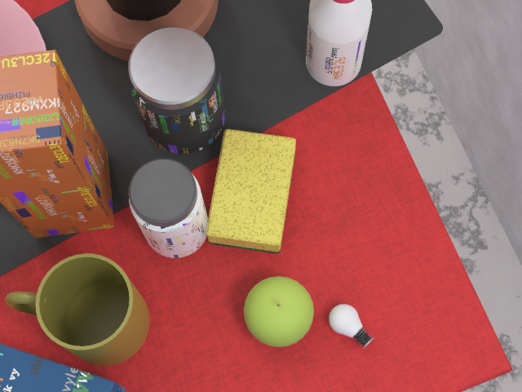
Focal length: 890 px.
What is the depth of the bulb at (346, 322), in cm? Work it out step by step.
Real size ≈ 4.3 cm
Endpoints: (333, 308), (368, 344)
Size in the image = √((368 − 333)² + (344 − 308)²) = 50 px
Distance from the camera = focal length × real size / size in the image = 890 × 4.3 / 50 = 76.5 cm
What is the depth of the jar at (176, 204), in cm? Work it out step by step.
Real size ≈ 5.8 cm
Endpoints: (138, 223), (201, 192)
Size in the image = √((201 − 138)² + (223 − 192)²) = 70 px
Distance from the camera = focal length × real size / size in the image = 890 × 5.8 / 70 = 73.7 cm
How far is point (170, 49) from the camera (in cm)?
75.6
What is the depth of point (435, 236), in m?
0.82
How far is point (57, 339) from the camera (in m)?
0.70
